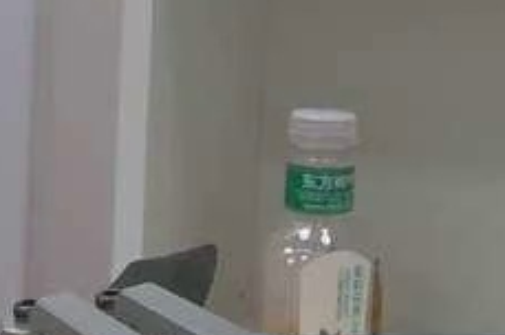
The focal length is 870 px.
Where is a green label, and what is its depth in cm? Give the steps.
Pixel: (320, 192)
Edges: (285, 188), (351, 191)
Span in the image = sqrt((351 - 285)^2 + (191 - 188)^2) = 66 px
True span: about 3.8 cm
Distance = focal length * true span / span in the image = 870 * 3.8 / 66 = 50.1 cm
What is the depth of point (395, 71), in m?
0.711
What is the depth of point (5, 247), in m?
0.773
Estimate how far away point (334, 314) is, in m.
0.490
